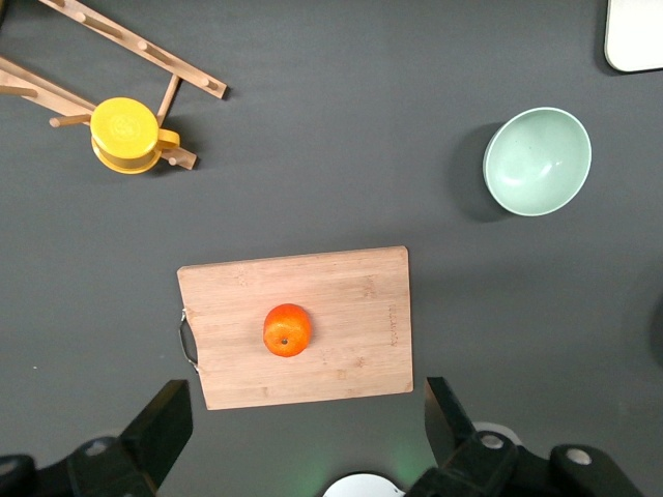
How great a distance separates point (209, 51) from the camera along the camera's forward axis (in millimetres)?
508

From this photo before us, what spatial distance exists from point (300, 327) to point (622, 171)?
19.69 inches

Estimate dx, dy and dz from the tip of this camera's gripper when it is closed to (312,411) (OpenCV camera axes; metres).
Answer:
(-0.026, 0.197, 0.489)

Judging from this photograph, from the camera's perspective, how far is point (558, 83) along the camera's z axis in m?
0.527

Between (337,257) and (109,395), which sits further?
(109,395)

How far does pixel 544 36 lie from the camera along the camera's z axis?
512mm

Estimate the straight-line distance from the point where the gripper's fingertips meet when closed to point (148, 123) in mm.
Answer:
394

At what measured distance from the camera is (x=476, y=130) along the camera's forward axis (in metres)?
0.541

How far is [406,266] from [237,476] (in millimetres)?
467

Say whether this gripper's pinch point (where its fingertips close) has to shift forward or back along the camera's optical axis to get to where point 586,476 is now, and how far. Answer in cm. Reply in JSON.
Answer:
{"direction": "back", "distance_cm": 7.5}

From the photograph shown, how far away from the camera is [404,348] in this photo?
0.615 meters

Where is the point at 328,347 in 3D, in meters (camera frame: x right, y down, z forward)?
(-0.009, 0.144, 0.612)

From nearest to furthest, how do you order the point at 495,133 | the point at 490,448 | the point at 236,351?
the point at 490,448 < the point at 495,133 < the point at 236,351

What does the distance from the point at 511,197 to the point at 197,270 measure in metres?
0.452

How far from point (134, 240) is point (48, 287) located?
0.153 meters

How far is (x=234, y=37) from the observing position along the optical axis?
0.504 metres

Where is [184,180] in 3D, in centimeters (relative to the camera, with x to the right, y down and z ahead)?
(-20.6, -9.9, 55.1)

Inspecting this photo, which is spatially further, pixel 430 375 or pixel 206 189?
pixel 430 375

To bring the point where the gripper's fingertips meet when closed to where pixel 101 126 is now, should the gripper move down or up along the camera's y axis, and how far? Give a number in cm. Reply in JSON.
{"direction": "up", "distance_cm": 19.5}

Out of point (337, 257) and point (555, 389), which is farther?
point (555, 389)

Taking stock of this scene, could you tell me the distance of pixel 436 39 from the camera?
1.674 ft

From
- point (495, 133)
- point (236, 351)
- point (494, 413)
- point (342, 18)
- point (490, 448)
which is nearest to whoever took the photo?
point (490, 448)

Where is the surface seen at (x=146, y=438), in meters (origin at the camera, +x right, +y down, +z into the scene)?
(-0.055, 0.054, 0.116)

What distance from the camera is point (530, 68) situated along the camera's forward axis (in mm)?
521

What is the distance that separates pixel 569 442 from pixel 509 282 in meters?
0.324

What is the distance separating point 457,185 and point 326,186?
0.182m

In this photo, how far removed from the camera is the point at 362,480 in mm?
677
